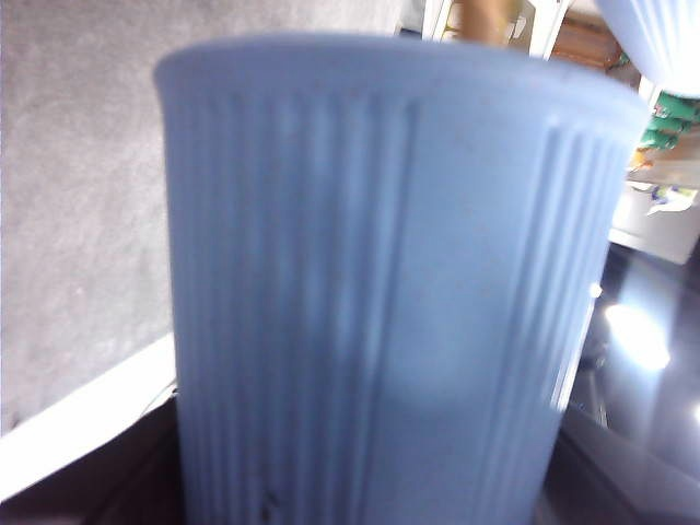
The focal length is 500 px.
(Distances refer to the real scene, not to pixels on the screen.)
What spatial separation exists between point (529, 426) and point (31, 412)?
280mm

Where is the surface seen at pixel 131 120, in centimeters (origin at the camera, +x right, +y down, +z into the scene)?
(-12.0, -7.3, 25.8)

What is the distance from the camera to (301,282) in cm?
6.1

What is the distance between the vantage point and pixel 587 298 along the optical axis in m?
0.071

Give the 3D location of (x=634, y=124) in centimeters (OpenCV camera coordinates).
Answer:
(3.5, -1.8, 6.5)

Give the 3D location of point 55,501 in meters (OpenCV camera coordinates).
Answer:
(-0.044, 0.034, 0.071)

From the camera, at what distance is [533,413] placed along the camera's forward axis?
0.235ft

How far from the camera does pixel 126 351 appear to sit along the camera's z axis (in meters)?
0.336

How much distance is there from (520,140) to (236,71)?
0.109 feet

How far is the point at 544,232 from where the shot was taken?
0.061m

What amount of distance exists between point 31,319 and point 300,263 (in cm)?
23.5

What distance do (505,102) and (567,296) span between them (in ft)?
0.092

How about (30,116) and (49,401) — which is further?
(49,401)

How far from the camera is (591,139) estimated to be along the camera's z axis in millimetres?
61

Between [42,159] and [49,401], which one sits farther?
[49,401]

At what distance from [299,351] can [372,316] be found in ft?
0.035

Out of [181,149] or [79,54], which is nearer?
[181,149]

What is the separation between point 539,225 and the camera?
6.1cm

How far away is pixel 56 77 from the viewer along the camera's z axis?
0.669 feet

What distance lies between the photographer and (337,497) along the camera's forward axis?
0.222 ft

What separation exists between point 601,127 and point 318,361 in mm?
45

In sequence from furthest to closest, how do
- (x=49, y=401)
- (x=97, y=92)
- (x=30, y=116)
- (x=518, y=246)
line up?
(x=49, y=401) → (x=97, y=92) → (x=30, y=116) → (x=518, y=246)

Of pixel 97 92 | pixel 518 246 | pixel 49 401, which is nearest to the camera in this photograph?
pixel 518 246
